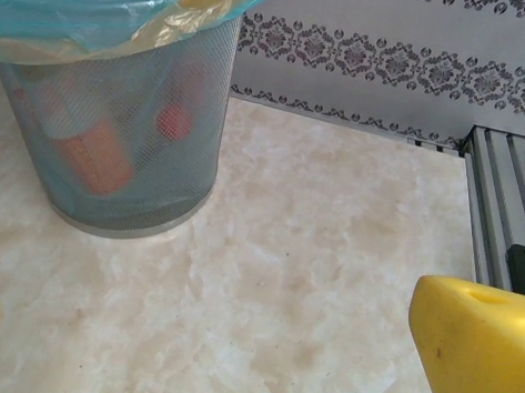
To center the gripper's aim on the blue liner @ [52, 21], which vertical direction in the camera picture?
up
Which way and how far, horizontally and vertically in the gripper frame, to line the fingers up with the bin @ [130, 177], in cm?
left 6.8 and down 14.3
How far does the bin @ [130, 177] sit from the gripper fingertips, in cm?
32.4
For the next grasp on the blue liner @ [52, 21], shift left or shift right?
left
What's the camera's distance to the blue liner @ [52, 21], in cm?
27.3
